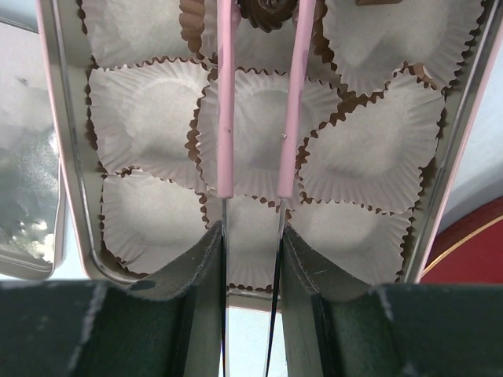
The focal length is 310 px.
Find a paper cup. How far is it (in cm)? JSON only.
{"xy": [365, 160], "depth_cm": 18.1}
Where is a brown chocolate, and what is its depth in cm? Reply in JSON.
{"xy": [266, 15], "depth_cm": 13.6}
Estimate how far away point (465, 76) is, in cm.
13.0
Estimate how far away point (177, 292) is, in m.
0.06
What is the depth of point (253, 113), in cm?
17.7
